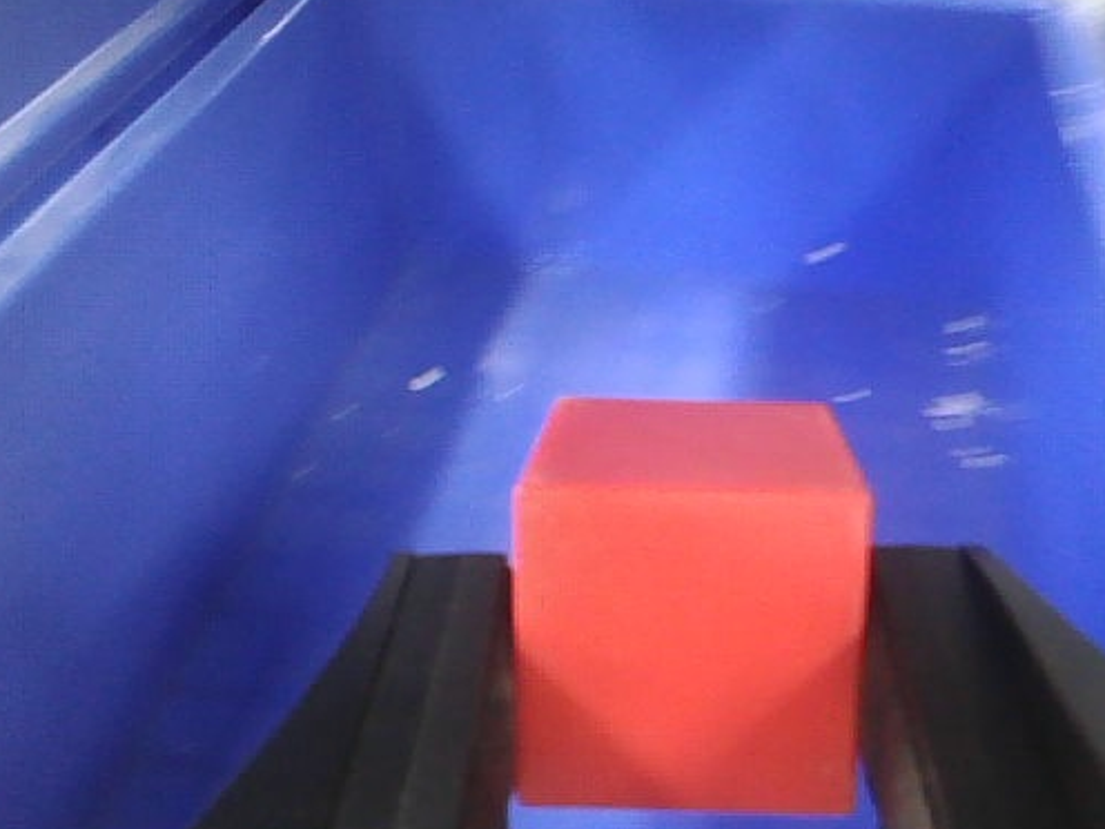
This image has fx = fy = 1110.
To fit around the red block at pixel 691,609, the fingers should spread 0.034 metres.
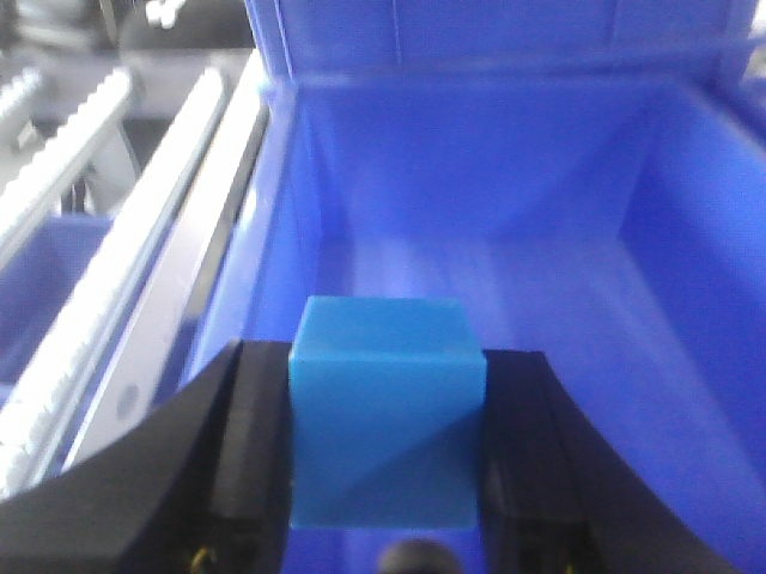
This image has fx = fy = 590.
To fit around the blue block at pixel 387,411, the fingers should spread 0.032 metres.
